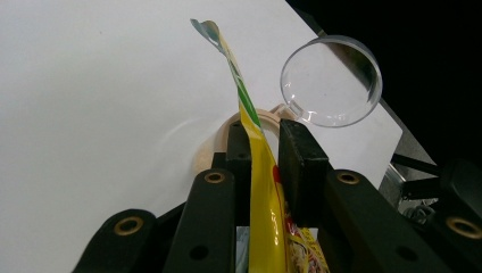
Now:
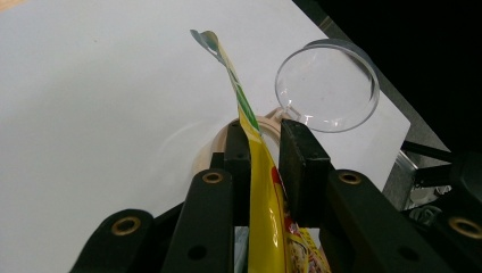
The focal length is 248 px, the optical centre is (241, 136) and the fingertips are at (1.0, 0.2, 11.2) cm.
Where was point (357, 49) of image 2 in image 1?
[362, 45]
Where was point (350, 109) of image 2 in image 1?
[352, 106]
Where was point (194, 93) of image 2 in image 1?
[196, 89]
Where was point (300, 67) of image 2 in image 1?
[304, 63]
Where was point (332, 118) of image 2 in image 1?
[335, 114]
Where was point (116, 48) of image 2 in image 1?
[120, 41]
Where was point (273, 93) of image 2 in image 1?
[277, 87]
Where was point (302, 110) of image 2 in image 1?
[306, 106]
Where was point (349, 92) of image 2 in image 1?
[352, 88]
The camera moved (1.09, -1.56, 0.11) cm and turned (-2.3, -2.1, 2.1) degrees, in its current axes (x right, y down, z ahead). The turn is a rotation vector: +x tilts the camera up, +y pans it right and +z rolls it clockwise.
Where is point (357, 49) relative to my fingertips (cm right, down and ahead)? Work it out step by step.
Same point in image 1: (362, 45)
Lens distortion: small
Without the rotation = (362, 45) rotated by (2.3, 2.1, -2.1) degrees = (372, 27)
Disparity in y = 27 − 49 = -22 px
Pixels from centre = 27 − 136 = -109 px
Depth = (focal length × move down − pixels from centre × move ahead) / disparity = (248 × (-1.56) − (-109) × 0.11) / (-22) = (-386.88 − (-11.99)) / (-22) = -374.89 / (-22) = 17.0 cm
Right of the camera ≈ 8.1 cm
Down from the camera ≈ -6.0 cm
Offset = (right, down, depth) − fingertips = (8.1, -6.0, 17.0) − (1.0, 0.2, 11.2) = (7.1, -6.2, 5.8) cm
Would the fingertips close on that exact spot? no
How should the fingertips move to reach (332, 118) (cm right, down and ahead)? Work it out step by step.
Same point in image 1: (335, 114)
Lens distortion: small
Without the rotation = (335, 114) rotated by (2.3, 2.1, -2.1) degrees = (345, 100)
Disparity in y = 100 − 118 = -18 px
Pixels from centre = 100 − 136 = -36 px
Depth = (focal length × move down − pixels from centre × move ahead) / disparity = (248 × (-1.56) − (-36) × 0.11) / (-18) = (-386.88 − (-3.96)) / (-18) = -382.92 / (-18) = 21.3 cm
Right of the camera = (x − centre x) × depth / focal length = (332 − 241) × 21.3 / 248 = 7.8 cm
Down from the camera = (y − centre y) × depth / focal length = (118 − 136) × 21.3 / 248 = -1.5 cm
Offset = (right, down, depth) − fingertips = (7.8, -1.5, 21.3) − (1.0, 0.2, 11.2) = (6.8, -1.7, 10.1) cm
Would the fingertips close on that exact spot? no
